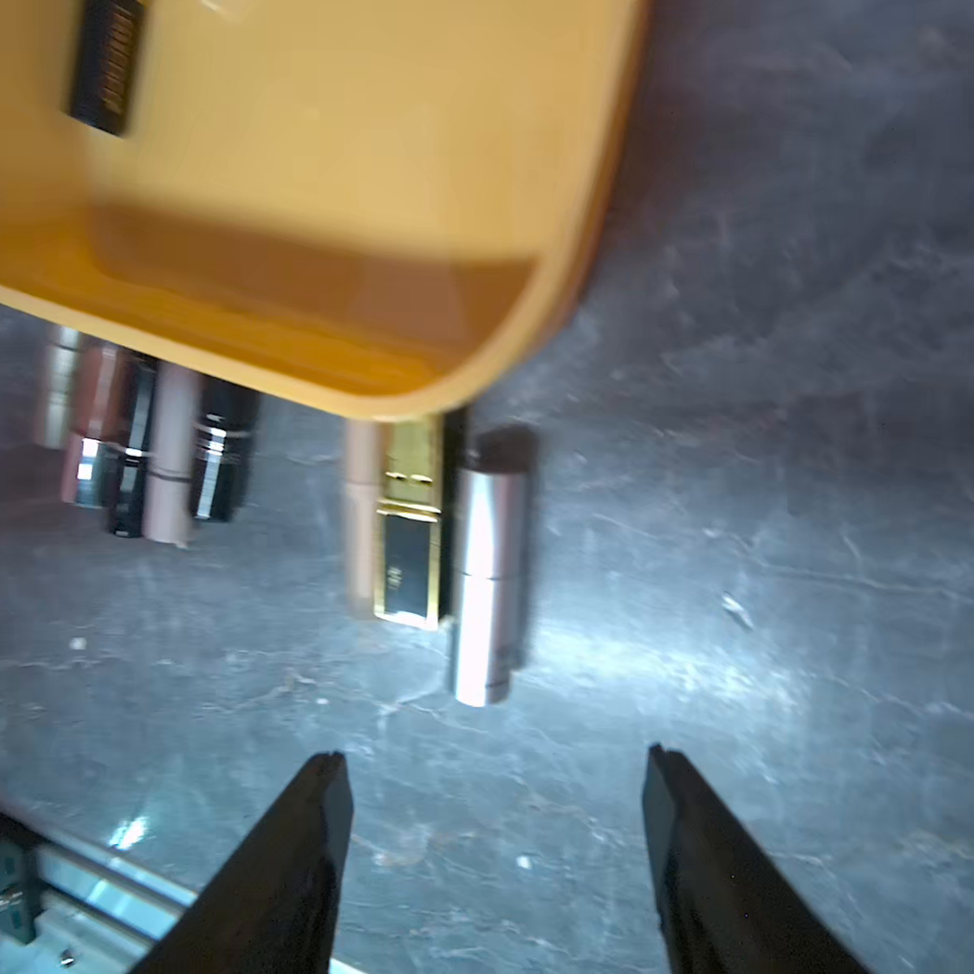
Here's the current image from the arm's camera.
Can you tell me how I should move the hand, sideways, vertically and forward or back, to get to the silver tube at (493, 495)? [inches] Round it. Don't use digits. Zero inches to the left, zero inches up, four inches forward
